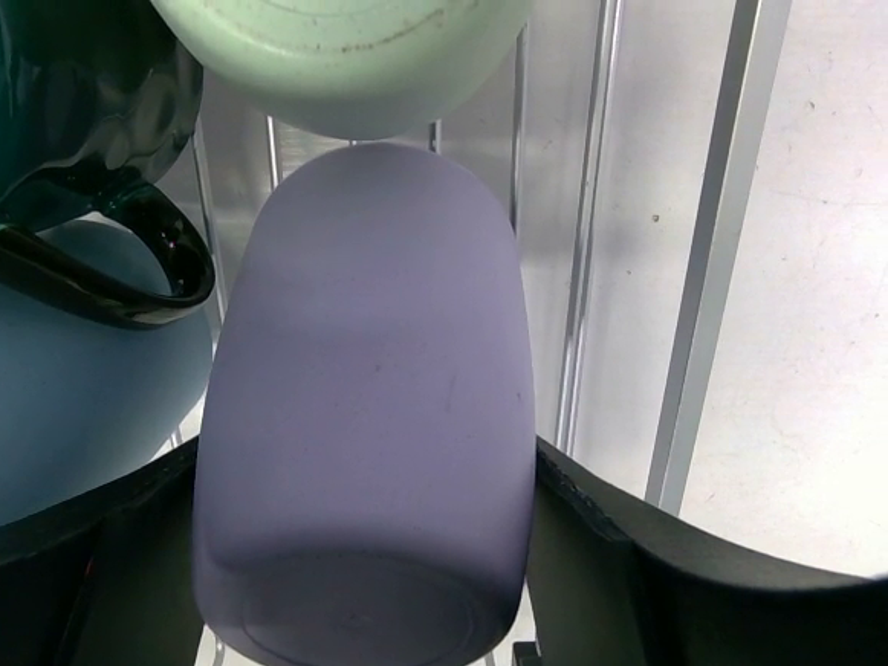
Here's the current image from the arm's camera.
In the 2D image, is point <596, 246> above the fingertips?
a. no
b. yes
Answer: b
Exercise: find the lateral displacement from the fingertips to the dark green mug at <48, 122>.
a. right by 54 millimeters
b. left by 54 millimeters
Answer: b
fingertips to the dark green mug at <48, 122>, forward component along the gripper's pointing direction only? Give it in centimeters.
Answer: 1.5 centimeters
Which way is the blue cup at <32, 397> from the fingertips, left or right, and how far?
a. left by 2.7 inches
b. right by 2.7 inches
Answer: a
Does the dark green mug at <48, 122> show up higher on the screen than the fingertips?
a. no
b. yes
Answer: b
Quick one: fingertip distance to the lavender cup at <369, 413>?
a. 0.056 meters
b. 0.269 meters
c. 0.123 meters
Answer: a
